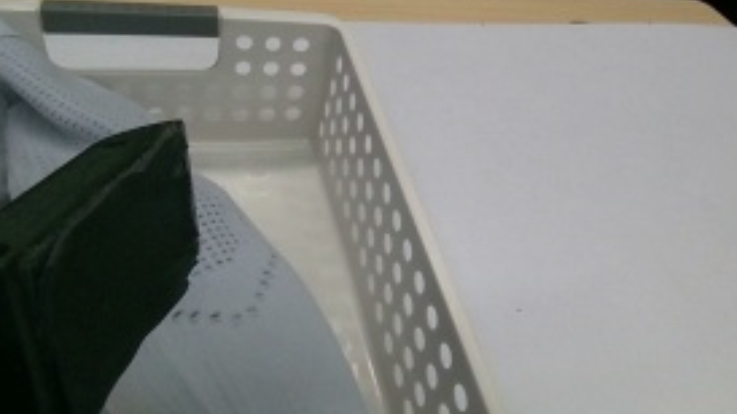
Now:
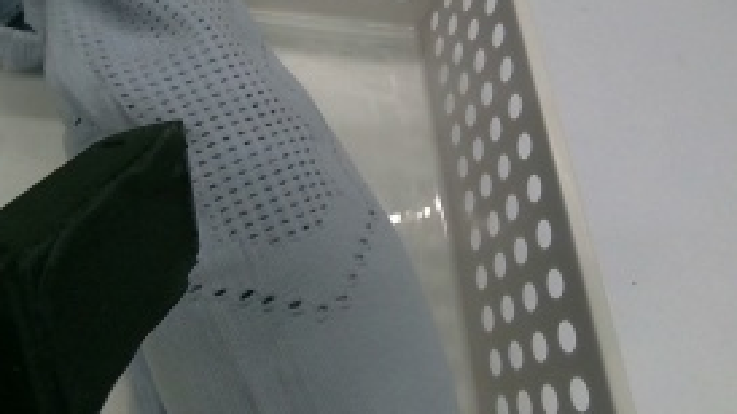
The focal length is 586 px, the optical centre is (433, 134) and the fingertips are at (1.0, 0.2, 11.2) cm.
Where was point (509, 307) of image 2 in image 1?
[398, 322]
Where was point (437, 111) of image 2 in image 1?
[332, 198]
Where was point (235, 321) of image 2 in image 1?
[169, 333]
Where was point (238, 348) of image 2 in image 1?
[171, 351]
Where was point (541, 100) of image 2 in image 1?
[391, 156]
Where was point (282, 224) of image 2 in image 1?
[200, 262]
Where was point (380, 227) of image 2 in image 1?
[281, 265]
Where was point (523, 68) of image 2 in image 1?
[377, 138]
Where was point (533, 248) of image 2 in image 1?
[404, 264]
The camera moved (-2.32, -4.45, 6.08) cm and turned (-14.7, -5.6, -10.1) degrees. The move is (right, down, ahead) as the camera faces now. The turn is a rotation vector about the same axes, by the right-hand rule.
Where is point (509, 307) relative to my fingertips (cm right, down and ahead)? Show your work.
Match in image 1: (398, 322)
Lens distortion: small
Without the rotation = (398, 322) rotated by (14.7, 5.6, 10.1) degrees = (438, 162)
Disparity in y = 162 - 307 = -145 px
Pixels from centre = 162 - 134 = 28 px
Depth = (focal length * move down - pixels from centre * move ahead) / disparity = (586 * (-4.45) - 28 * 6.08) / (-145) = (-2607.7 - 170.24) / (-145) = -2777.94 / (-145) = 19.2 cm
Right of the camera = (x - centre x) * depth / focal length = (509 - 433) * 19.2 / 586 = 2.5 cm
Down from the camera = (y - centre y) * depth / focal length = (307 - 134) * 19.2 / 586 = 5.7 cm
Offset = (right, down, depth) - fingertips = (2.5, 5.7, 19.2) - (1.0, 0.2, 11.2) = (1.5, 5.5, 8.0) cm
Between the fingers? no
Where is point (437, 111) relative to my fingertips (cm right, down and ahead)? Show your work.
Match in image 1: (332, 198)
Lens distortion: small
Without the rotation = (332, 198) rotated by (14.7, 5.6, 10.1) degrees = (393, 34)
Disparity in y = 34 - 111 = -77 px
Pixels from centre = 34 - 134 = -100 px
Depth = (focal length * move down - pixels from centre * move ahead) / disparity = (586 * (-4.45) - (-100) * 6.08) / (-77) = (-2607.7 - (-608)) / (-77) = -1999.7 / (-77) = 26.0 cm
Right of the camera = (x - centre x) * depth / focal length = (437 - 433) * 26.0 / 586 = 0.2 cm
Down from the camera = (y - centre y) * depth / focal length = (111 - 134) * 26.0 / 586 = -1.0 cm
Offset = (right, down, depth) - fingertips = (0.2, -1.0, 26.0) - (1.0, 0.2, 11.2) = (-0.8, -1.2, 14.8) cm
Between the fingers? no
